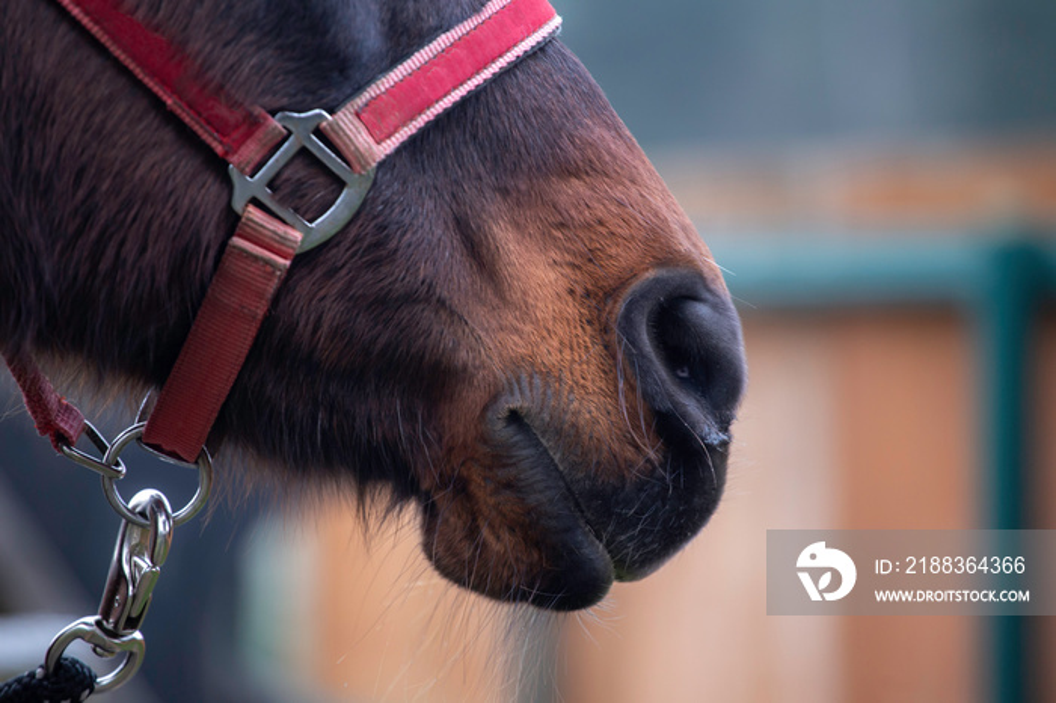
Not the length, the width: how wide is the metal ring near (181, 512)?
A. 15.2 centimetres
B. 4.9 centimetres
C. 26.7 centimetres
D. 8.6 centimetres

B

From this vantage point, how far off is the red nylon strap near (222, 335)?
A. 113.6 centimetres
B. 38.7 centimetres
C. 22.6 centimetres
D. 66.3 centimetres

D

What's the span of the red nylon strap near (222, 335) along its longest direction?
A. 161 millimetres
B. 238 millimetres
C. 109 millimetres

C

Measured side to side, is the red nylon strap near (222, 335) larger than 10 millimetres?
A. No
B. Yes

B

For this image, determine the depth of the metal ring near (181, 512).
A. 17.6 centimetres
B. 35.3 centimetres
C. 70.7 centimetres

C

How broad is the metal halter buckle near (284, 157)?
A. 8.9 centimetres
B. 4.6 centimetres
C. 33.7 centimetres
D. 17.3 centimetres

B

